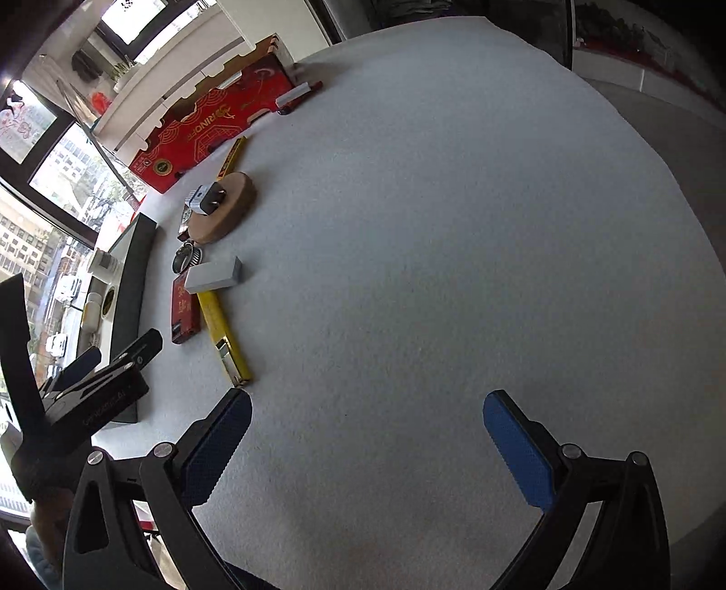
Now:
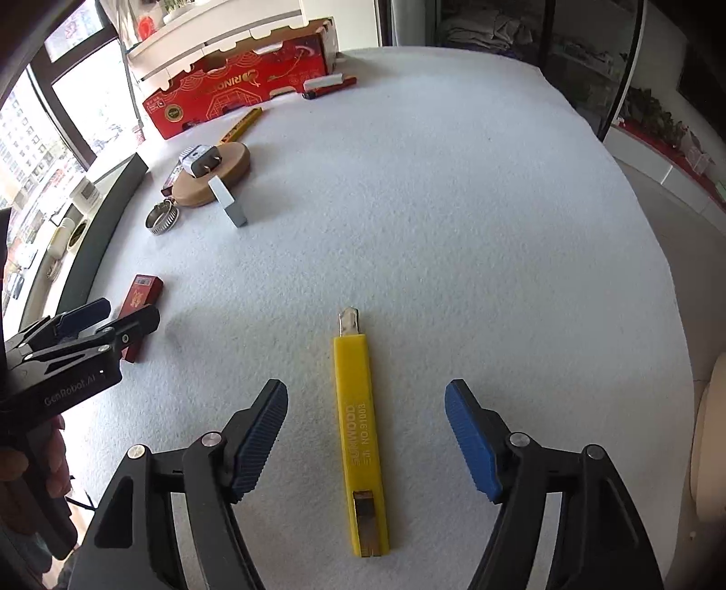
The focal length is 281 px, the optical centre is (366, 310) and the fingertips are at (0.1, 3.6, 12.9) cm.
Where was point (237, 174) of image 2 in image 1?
[245, 200]
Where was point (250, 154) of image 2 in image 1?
[250, 179]
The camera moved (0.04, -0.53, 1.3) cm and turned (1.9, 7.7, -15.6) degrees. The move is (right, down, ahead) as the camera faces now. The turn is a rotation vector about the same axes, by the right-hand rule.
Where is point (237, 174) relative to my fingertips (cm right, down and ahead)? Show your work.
In image 1: (245, 200)
Lens distortion: too large to triangulate
Depth ≈ 20.4 cm
Right of the camera ≈ -11.2 cm
Down from the camera ≈ -11.8 cm
Offset = (right, down, depth) − fingertips = (-11.2, -11.8, 20.4) − (0.1, 3.6, 12.9) = (-11.3, -15.4, 7.5) cm
Between the fingers? no
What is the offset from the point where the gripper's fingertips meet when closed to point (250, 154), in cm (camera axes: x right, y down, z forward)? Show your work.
In image 1: (250, 179)
Lens distortion: too large to triangulate
Depth ≈ 21.6 cm
Right of the camera ≈ -10.9 cm
Down from the camera ≈ -14.6 cm
Offset = (right, down, depth) − fingertips = (-10.9, -14.6, 21.6) − (0.1, 3.6, 12.9) = (-11.0, -18.2, 8.7) cm
Between the fingers? no
